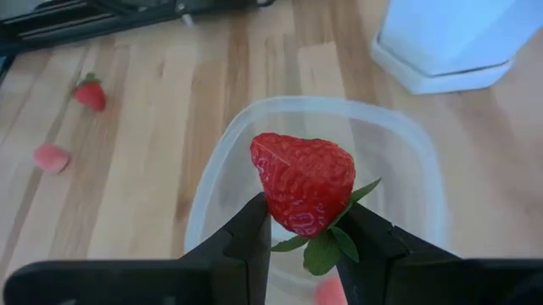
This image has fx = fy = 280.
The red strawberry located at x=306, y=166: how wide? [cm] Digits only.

2.9

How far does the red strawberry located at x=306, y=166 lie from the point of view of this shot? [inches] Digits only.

3.4

